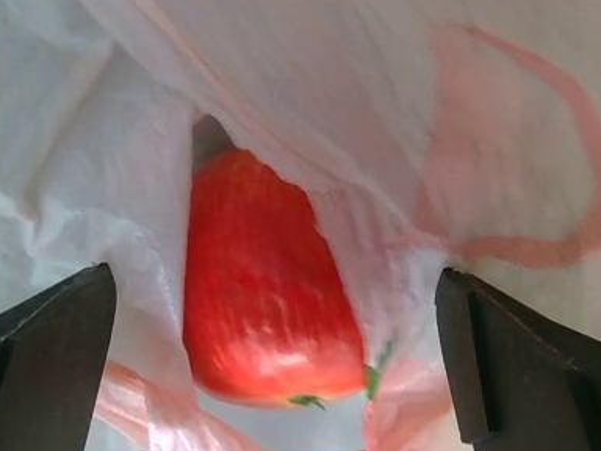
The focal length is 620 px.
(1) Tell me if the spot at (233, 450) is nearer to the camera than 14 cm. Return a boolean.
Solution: False
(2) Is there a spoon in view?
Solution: No, there isn't.
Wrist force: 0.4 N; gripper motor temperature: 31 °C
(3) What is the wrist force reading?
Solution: The wrist force reading is 0.4 N.
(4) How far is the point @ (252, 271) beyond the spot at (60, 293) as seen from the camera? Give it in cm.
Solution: 2.9 cm.
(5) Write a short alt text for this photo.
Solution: A shiny red, round object with a bit of green near its base, partly covered by a thin white plastic bag.
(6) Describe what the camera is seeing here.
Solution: A glossy red, rounded item that looks like a tomato sits inside a crumpled, see-through white bag with faint red markings. Some small green bits show near its lower edge. Two dark gripper fingers reach in from the lower left and lower right.
